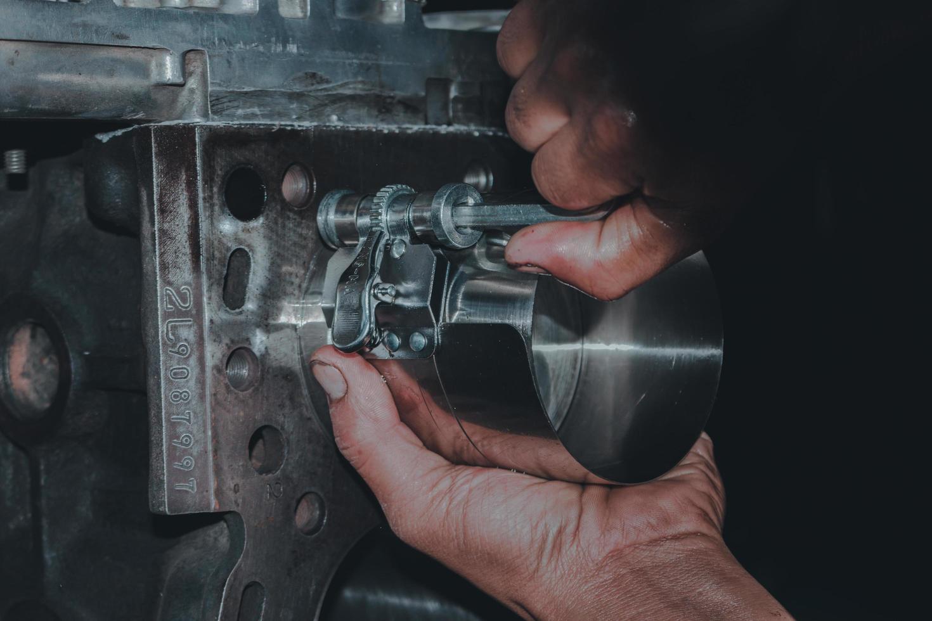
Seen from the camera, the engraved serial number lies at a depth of 59.4 centimetres.
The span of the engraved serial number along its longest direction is 8.4 centimetres.
